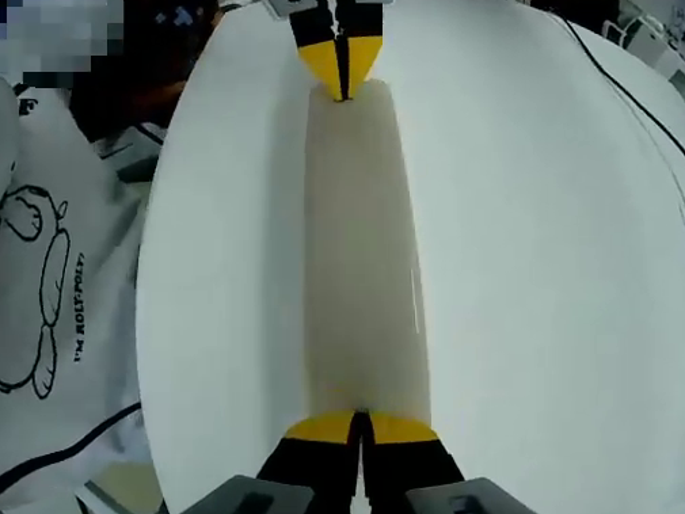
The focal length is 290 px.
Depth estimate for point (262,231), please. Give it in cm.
18 centimeters or so.

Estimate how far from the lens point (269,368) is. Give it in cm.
Maybe 15 centimeters.

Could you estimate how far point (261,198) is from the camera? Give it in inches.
About 7 inches from the camera.

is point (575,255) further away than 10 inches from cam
no

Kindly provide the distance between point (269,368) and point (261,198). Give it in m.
~0.11 meters

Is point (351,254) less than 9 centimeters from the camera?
no

